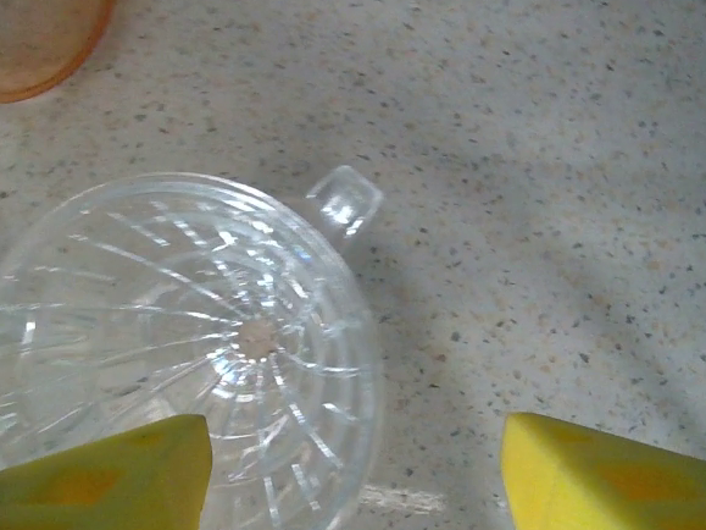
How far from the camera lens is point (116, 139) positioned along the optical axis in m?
0.202

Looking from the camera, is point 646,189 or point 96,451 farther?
point 646,189

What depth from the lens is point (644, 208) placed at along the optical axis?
0.608 feet

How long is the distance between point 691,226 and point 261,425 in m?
0.186

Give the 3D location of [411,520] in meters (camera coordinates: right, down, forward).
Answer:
(0.024, 0.103, 0.192)

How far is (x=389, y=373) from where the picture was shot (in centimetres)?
19.3

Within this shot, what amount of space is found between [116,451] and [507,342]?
151 mm

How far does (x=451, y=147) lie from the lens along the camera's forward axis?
191mm

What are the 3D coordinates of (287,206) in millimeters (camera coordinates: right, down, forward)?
(-27, -24, 196)

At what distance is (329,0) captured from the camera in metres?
0.195

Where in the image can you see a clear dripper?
[177,353]

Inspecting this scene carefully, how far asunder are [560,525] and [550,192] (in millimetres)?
144

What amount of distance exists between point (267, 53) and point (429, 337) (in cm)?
13.5

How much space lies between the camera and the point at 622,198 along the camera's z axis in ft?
0.610

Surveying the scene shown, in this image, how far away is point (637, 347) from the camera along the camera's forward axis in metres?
0.185

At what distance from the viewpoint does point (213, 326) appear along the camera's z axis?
0.634 ft

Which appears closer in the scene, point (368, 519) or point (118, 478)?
point (118, 478)
